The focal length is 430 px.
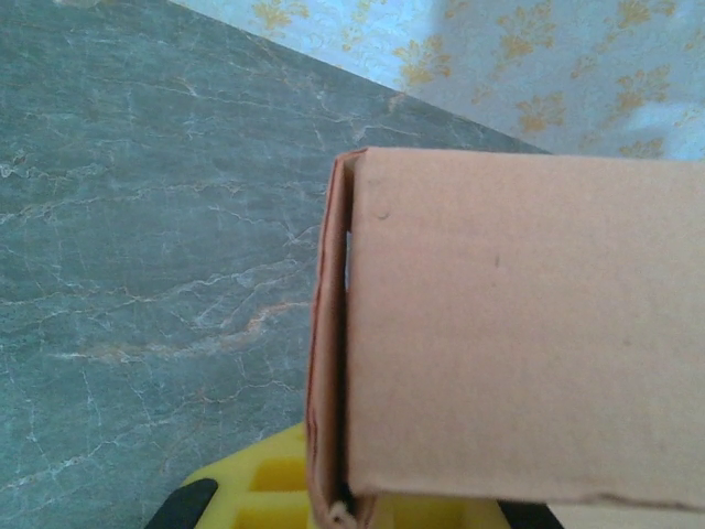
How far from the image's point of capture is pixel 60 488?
0.18 m

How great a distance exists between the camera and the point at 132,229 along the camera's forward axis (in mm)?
252

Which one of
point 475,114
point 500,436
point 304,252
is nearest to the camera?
point 500,436

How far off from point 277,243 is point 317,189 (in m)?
0.06

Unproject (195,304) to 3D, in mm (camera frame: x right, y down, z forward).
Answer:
(-86, 22, 244)

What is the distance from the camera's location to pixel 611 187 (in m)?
0.05

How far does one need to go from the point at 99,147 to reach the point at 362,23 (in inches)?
9.71

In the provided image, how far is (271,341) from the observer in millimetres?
251

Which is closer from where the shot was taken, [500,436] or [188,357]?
[500,436]

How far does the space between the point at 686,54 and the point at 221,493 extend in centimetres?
52.3

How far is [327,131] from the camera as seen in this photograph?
0.36 meters

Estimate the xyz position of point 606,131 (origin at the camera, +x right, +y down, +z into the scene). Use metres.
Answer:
(0.283, -0.146, 0.469)

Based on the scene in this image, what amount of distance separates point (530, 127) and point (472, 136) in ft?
0.25

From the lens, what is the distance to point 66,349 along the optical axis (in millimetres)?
208

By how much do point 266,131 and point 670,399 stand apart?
328 millimetres

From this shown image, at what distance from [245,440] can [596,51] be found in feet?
1.44

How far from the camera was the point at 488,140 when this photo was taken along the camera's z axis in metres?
0.45

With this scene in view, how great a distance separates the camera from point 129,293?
23.3 centimetres

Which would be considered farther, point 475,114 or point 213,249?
point 475,114

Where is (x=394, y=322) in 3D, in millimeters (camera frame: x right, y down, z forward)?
(5, 6, 45)

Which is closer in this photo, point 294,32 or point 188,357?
point 188,357

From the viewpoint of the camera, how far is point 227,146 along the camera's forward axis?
31.1 centimetres

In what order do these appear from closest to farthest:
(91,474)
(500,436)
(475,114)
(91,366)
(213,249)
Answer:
(500,436) → (91,474) → (91,366) → (213,249) → (475,114)
